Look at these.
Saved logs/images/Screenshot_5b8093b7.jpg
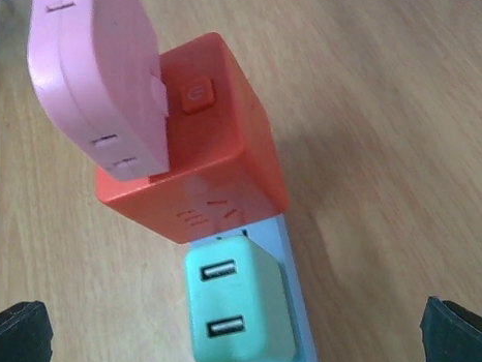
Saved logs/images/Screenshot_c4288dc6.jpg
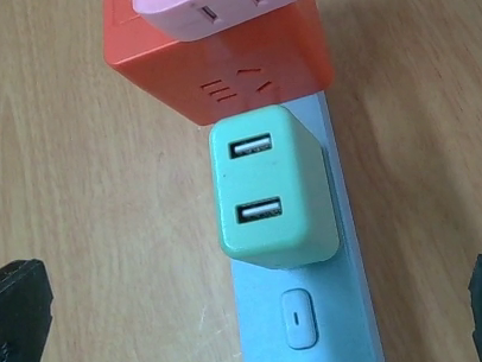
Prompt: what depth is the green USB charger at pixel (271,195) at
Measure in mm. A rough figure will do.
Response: 121 mm

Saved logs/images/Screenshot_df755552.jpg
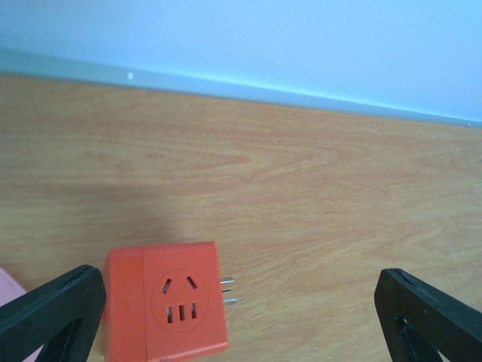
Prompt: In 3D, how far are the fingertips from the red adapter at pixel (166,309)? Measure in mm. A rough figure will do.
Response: 73 mm

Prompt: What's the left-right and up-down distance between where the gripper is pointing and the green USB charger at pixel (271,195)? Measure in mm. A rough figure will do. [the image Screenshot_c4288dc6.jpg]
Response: 3 mm right and 2 mm up

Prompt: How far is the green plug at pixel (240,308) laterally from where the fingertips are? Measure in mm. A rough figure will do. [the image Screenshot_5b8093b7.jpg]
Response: 2 mm right

